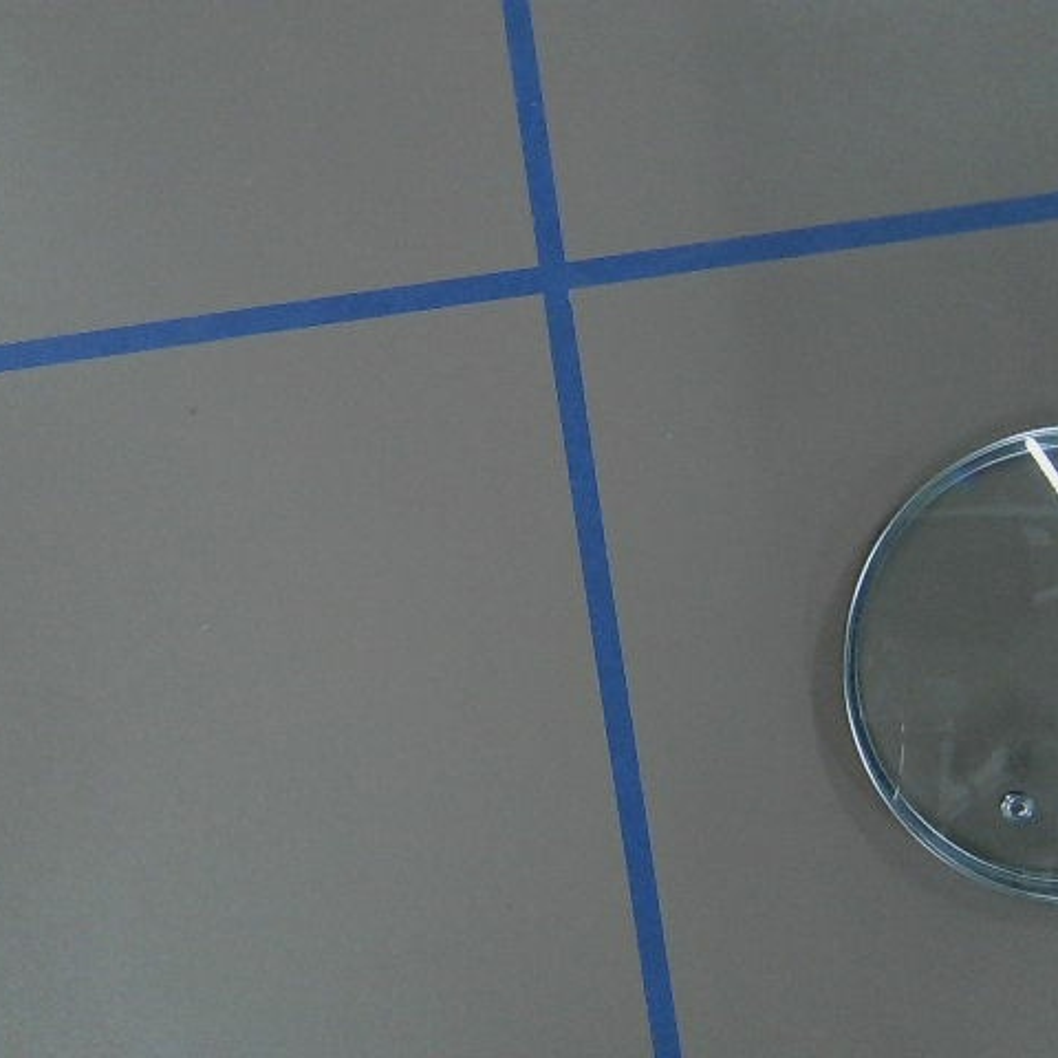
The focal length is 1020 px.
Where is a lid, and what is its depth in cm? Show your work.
Pixel: (1008, 611)
Endpoints: (1006, 439), (1006, 887)
Span in the image = 887 - 439 = 448 px
True span ≈ 16.5 cm
Distance = focal length · true span / span in the image = 1020 · 16.5 / 448 = 37.6 cm
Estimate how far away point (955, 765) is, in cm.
38.0
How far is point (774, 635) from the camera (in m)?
0.38
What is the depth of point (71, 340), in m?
0.38
